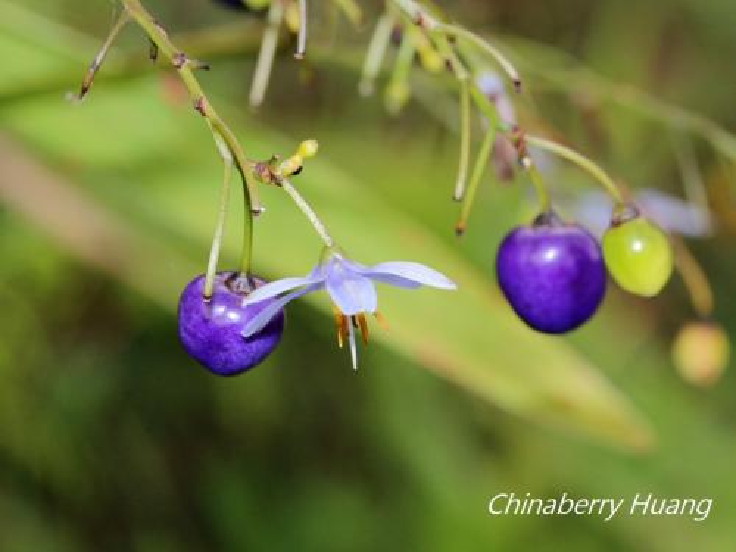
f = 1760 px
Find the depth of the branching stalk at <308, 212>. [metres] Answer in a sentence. The branching stalk at <308, 212> lies at roughly 0.152 metres from the camera.
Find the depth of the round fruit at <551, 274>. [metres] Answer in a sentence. The round fruit at <551, 274> lies at roughly 0.172 metres from the camera.
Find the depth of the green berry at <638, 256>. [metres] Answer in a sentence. The green berry at <638, 256> lies at roughly 0.175 metres from the camera.
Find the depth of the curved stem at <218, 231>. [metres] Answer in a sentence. The curved stem at <218, 231> lies at roughly 0.155 metres from the camera.
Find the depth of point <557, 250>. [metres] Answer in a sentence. Point <557, 250> lies at roughly 0.173 metres from the camera.
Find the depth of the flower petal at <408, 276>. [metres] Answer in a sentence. The flower petal at <408, 276> lies at roughly 0.157 metres from the camera.
